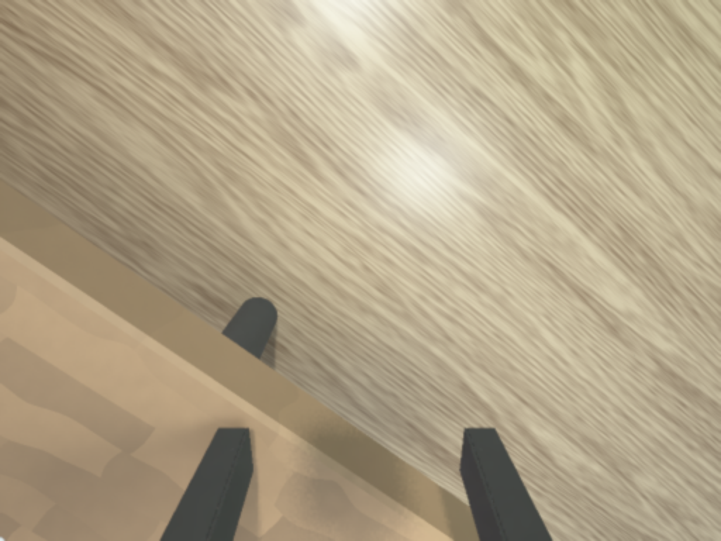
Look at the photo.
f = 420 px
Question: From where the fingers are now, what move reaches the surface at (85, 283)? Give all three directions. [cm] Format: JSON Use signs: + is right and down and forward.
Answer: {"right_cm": -8.2, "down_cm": -5.1, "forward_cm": 1.4}

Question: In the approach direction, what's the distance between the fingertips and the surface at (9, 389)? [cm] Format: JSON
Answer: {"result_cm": 0.5}

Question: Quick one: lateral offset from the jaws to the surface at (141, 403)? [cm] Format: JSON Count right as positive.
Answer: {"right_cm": -6.8}

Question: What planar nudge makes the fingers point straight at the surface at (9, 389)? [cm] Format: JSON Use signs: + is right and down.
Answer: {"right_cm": -10.7, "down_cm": -1.9}

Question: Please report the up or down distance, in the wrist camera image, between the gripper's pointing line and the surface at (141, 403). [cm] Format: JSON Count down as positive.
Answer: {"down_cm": -1.4}

